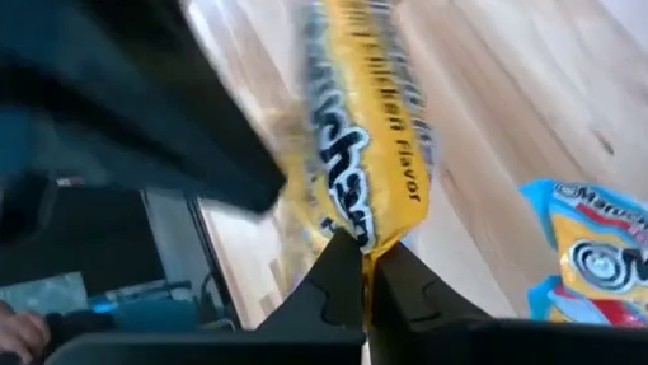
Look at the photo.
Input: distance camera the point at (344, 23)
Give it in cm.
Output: Around 11.8 cm.
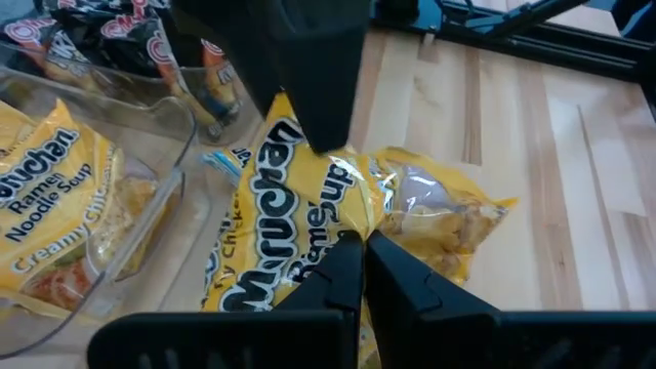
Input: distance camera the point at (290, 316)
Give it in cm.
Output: Around 3.5 cm.
